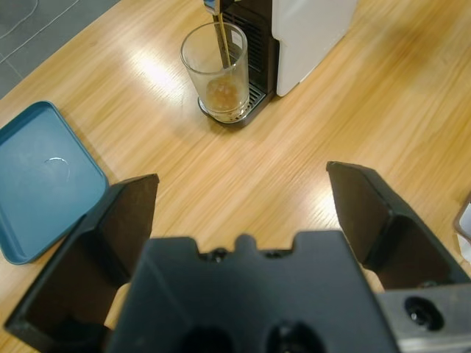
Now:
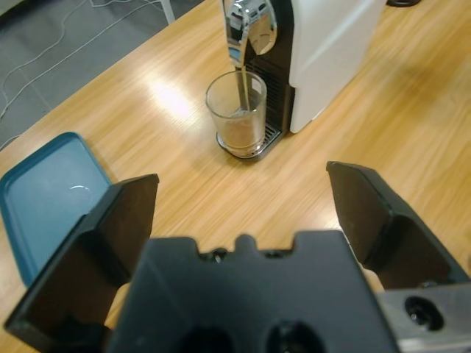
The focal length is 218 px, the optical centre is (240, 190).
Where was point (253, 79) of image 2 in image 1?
[233, 31]
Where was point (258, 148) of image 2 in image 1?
[242, 112]
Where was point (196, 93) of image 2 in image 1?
[175, 55]
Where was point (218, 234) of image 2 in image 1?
[203, 203]
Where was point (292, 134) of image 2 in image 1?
[279, 97]
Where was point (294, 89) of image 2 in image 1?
[278, 42]
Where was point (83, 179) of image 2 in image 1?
[59, 150]
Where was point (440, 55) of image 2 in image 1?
[433, 14]
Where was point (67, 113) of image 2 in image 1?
[39, 82]
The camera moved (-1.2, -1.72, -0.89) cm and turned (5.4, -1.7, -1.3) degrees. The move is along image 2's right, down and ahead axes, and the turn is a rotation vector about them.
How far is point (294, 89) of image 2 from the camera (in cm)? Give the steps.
In image 1: (278, 42)
Lens distortion: small
With the camera's turn undone = (278, 42) rotated by (-5.4, 1.7, 1.3) degrees = (285, 70)
Disparity in y = 70 - 89 = -19 px
Pixels from centre = 70 - 190 = -120 px
Depth = (focal length × move down - pixels from centre × move ahead) / disparity = (218 × (-1.72) - (-120) × (-0.89)) / (-19) = (-374.96 - 106.8) / (-19) = -481.76 / (-19) = 25.4 cm
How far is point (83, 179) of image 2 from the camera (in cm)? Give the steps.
In image 1: (59, 150)
Lens distortion: small
With the camera's turn undone = (59, 150) rotated by (-5.4, 1.7, 1.3) degrees = (73, 168)
Disparity in y = 168 - 179 = -11 px
Pixels from centre = 168 - 190 = -22 px
Depth = (focal length × move down - pixels from centre × move ahead) / disparity = (218 × (-1.72) - (-22) × (-0.89)) / (-11) = (-374.96 - 19.58) / (-11) = -394.54 / (-11) = 35.9 cm
